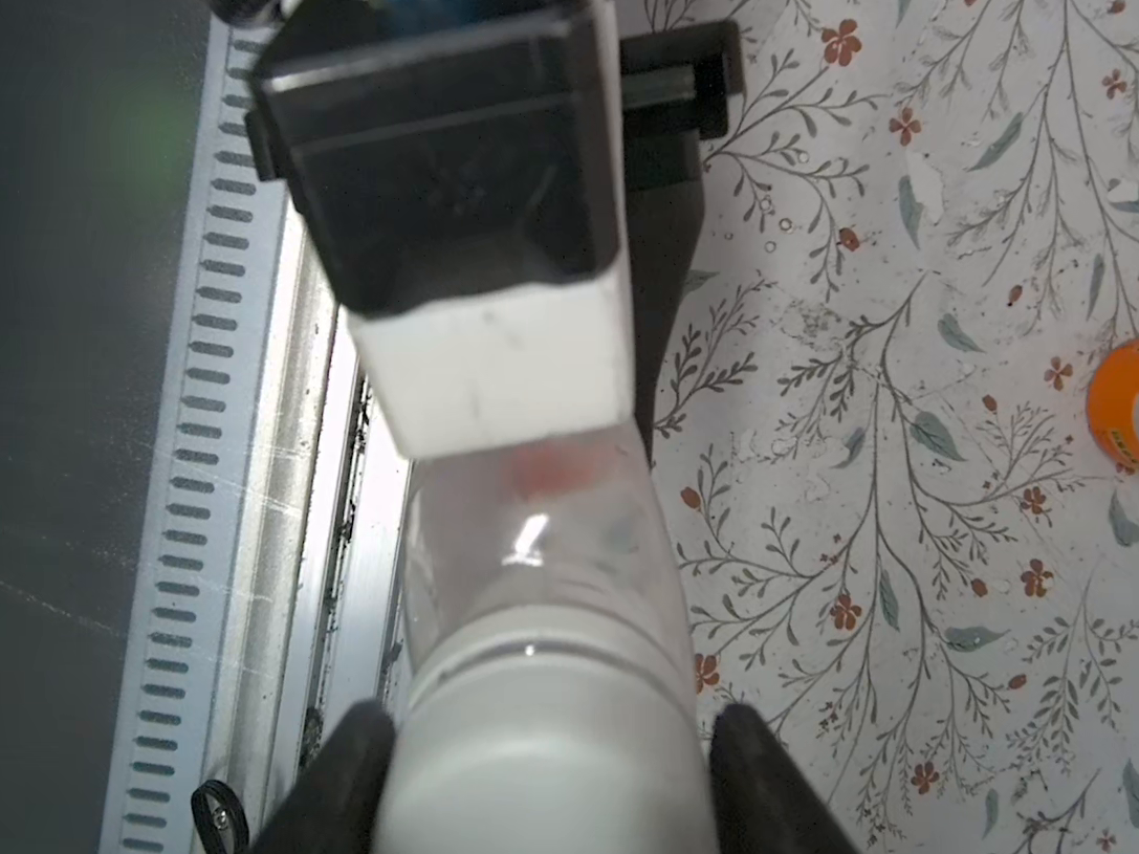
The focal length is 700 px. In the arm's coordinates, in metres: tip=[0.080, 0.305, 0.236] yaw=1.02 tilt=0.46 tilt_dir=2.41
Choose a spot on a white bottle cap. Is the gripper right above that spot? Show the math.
White bottle cap: pixel (540, 823)
Where the gripper would land: (557, 749)
Gap right in the picture ≈ -0.004 m
Gap up in the picture ≈ 0.005 m, after correcting for the viewing angle (in raw pixels, the point is below the landing spot)
Picture right, in the arm's axes = (cos(yaw), sin(yaw)) = (cos(1.02), sin(1.02)) = (0.523, 0.852)
Picture up, in the arm's axes = (-sin(yaw), cos(yaw)) = (-0.852, 0.523)
Move = gap right × picture right + gap up × picture up = -0.004 × (0.523, 0.852) + 0.005 × (-0.852, 0.523) = (-0.006, -0.001) m
Goal = tip + move = (0.080, 0.305) + (-0.006, -0.001) = (0.074, 0.304) m
Distance to move = √((-0.006)² + (-0.001)²) = 0.006 m
Lined up (within 0.02 m)? 0.006 < 0.02, so yes
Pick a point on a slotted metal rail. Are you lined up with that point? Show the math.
Slotted metal rail: pixel (190, 496)
Where the gripper would land: (557, 749)
Gap right in the picture ≈ -0.143 m
Gap up in the picture ≈ -0.014 m, after correcting for the viewing angle (in raw pixels, the point is above the landing spot)
Picture right, in the arm's axes = (cos(yaw), sin(yaw)) = (cos(1.02), sin(1.02)) = (0.523, 0.852)
Picture up, in the arm's axes = (-sin(yaw), cos(yaw)) = (-0.852, 0.523)
Move = gap right × picture right + gap up × picture up = -0.143 × (0.523, 0.852) + (-0.014) × (-0.852, 0.523) = (-0.063, -0.129) m
Goal = tip + move = (0.080, 0.305) + (-0.063, -0.129) = (0.017, 0.176) m
Distance to move = √((-0.063)² + (-0.129)²) = 0.144 m
Lined up (within 0.02 m)? 0.144 ≥ 0.02, so no
